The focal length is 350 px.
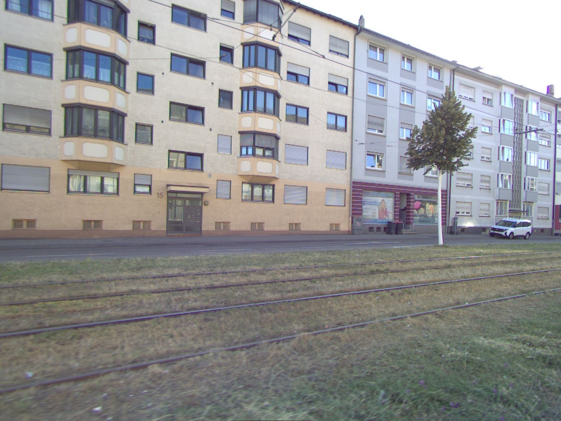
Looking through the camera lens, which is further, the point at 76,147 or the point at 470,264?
the point at 76,147

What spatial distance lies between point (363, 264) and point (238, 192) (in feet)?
44.3

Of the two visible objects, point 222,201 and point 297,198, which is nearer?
point 222,201

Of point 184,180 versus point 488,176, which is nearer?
point 184,180

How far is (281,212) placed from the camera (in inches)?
950

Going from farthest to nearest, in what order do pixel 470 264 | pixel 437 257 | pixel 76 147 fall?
pixel 76 147 → pixel 437 257 → pixel 470 264

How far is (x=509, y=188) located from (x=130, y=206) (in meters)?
39.1

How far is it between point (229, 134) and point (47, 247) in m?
12.2

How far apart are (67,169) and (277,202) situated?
12.6 meters

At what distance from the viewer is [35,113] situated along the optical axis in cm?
1689

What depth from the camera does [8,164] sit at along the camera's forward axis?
16.3m

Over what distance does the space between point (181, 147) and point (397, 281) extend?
16322 millimetres

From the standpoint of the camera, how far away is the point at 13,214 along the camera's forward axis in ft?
54.2

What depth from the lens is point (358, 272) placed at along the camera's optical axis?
843cm

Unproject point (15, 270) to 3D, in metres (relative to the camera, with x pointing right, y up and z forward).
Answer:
(-5.52, -1.20, 7.04)

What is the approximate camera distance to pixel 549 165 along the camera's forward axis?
42.8 meters

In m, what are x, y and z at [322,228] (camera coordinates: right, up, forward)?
(3.10, -1.30, 26.02)

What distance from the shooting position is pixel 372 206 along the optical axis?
28.8 m

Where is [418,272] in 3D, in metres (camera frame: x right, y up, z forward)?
(3.51, -1.53, 8.92)

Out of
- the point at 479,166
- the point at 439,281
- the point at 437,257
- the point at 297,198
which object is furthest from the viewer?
the point at 479,166

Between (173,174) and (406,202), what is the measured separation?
2051 centimetres

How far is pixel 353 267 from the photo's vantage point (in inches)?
364

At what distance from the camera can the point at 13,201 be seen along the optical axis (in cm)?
1639
